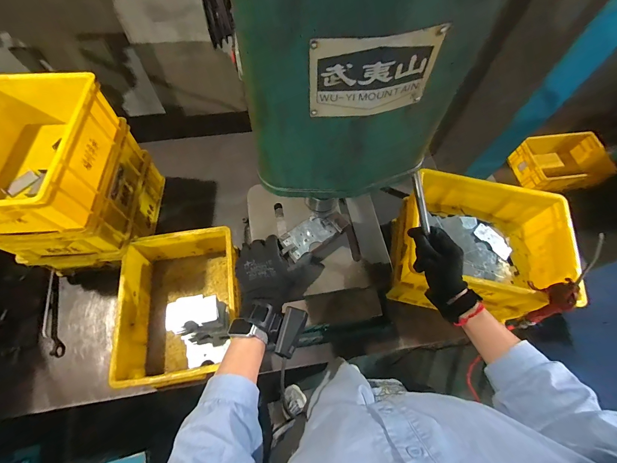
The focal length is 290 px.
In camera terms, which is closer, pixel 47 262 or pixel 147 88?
pixel 47 262

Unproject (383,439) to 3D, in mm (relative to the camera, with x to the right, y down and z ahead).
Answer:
(73, 200, 276)

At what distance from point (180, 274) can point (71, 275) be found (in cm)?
27.9

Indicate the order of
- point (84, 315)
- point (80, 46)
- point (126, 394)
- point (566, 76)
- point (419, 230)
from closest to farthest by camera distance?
point (419, 230), point (126, 394), point (84, 315), point (566, 76), point (80, 46)

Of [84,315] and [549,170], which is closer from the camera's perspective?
[84,315]

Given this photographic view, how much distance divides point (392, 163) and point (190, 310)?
0.492 meters

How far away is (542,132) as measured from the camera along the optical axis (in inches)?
82.13

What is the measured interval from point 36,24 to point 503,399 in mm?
1623

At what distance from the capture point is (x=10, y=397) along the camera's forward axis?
67.3cm

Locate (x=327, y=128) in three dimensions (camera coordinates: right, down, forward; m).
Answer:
(0.014, -0.074, 0.206)

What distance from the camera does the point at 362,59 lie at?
0.543 feet

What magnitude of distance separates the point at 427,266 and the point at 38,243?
2.581 ft

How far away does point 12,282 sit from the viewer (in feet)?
2.502

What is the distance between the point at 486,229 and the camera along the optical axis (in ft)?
2.269

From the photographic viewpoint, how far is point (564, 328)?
1246mm

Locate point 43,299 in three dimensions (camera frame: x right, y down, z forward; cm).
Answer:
(-69.1, 17.6, 75.0)

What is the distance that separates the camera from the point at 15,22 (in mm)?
946

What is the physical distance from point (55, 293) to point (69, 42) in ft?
2.989

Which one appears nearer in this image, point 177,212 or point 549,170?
point 177,212

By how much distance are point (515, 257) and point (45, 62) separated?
1673mm

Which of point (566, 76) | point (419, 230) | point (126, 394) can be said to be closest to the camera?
point (419, 230)

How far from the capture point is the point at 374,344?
2.370 feet

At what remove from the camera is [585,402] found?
0.362 meters
